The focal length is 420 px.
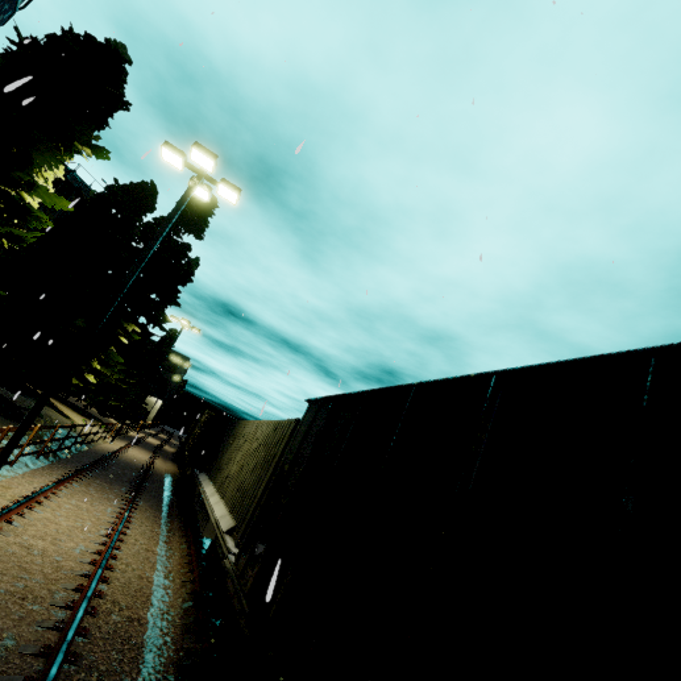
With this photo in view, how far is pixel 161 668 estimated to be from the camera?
599 cm

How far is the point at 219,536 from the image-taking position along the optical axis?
8694 mm

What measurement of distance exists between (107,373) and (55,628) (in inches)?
1298

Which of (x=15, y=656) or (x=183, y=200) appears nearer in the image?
(x=15, y=656)

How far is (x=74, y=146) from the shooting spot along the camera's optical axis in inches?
378

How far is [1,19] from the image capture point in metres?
15.5

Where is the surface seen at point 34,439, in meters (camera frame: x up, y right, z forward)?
(-3.86, -12.16, 16.86)

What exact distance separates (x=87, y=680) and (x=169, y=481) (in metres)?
20.9

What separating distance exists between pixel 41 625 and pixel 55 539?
3639mm

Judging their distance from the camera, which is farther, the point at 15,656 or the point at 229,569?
the point at 229,569

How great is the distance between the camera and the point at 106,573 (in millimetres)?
8112

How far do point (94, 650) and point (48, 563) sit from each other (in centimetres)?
272

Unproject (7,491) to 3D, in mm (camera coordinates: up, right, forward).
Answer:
(-3654, -8158, 10384)

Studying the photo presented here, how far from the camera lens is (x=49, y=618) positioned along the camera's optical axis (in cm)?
589

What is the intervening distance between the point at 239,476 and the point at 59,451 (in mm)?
12131

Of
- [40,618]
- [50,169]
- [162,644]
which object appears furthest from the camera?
[50,169]

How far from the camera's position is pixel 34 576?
6886 mm

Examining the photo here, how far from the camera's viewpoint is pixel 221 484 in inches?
510

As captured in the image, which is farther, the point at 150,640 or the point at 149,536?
the point at 149,536

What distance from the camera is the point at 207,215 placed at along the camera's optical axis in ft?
106

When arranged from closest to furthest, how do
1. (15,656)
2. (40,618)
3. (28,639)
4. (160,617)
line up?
1. (15,656)
2. (28,639)
3. (40,618)
4. (160,617)

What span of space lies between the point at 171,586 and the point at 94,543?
2039 millimetres

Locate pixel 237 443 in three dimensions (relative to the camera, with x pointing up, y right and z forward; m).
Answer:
(-3.43, -3.58, 14.22)
